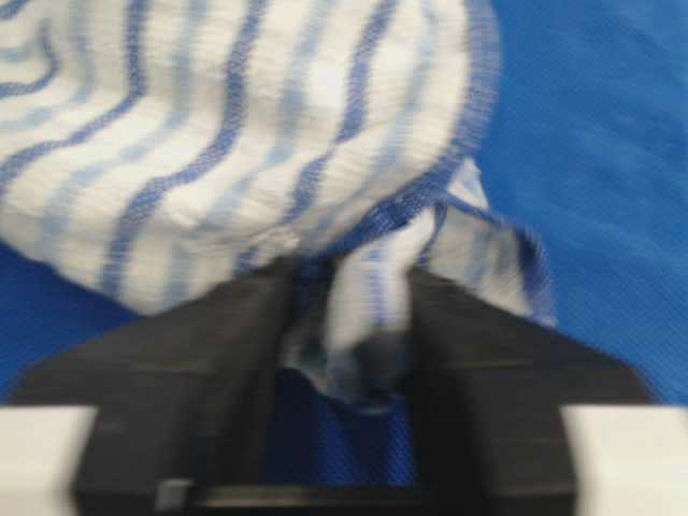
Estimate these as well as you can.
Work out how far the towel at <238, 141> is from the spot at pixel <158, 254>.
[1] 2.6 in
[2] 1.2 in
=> 2
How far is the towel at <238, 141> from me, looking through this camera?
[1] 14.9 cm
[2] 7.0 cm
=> 1
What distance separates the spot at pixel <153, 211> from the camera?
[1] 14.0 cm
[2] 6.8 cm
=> 1
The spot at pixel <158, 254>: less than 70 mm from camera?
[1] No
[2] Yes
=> 1
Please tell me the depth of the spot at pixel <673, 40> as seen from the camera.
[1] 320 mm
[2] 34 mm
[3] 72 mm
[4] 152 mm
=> 4
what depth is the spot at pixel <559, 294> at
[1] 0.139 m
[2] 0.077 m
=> 1
